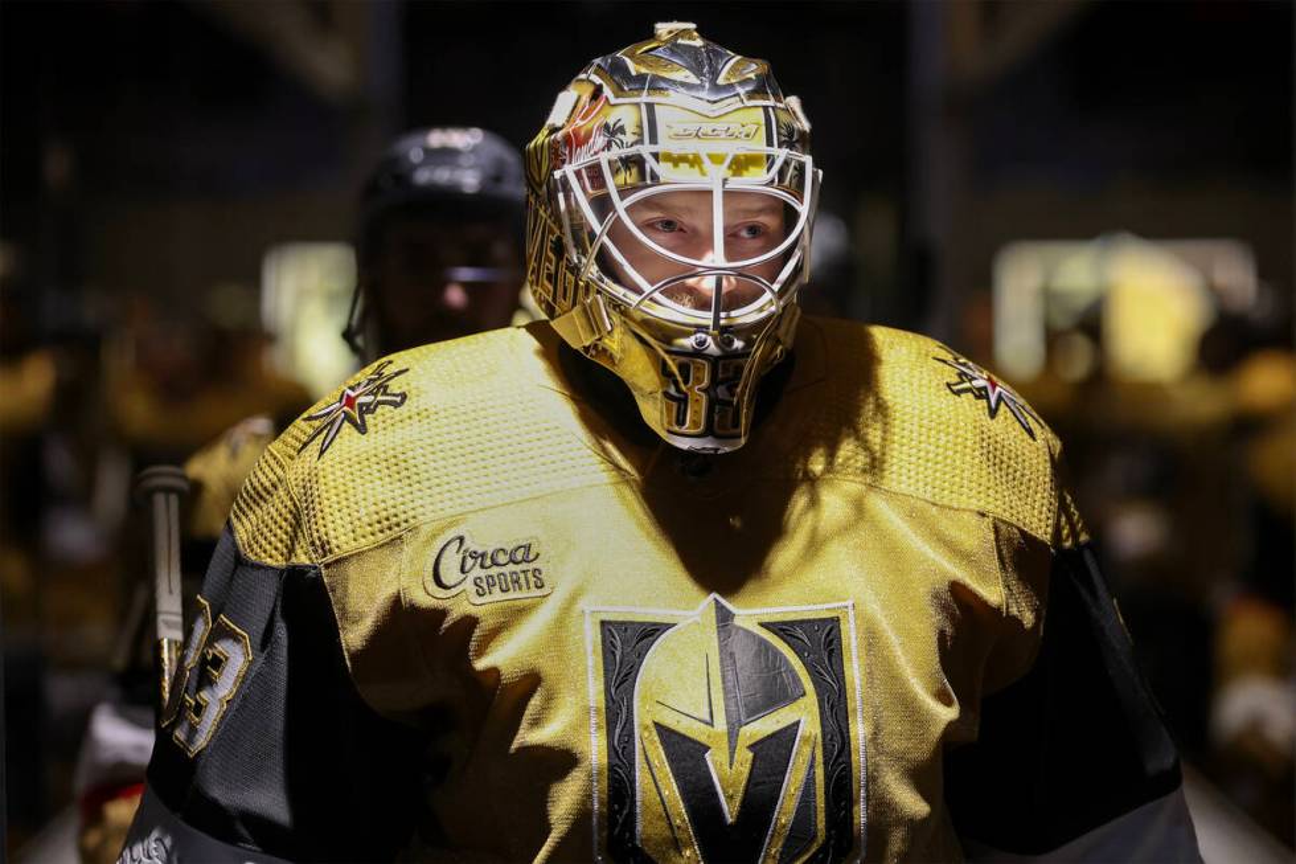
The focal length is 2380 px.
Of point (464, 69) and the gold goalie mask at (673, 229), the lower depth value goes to the gold goalie mask at (673, 229).
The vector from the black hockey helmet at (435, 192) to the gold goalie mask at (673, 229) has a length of 0.7 m.
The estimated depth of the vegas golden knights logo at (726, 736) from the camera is 1.7 m.
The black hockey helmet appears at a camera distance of 2.5 m.
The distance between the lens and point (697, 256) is 1.8 m.
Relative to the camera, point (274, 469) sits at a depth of 1.9 m.
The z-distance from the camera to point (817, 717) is 1.8 m.
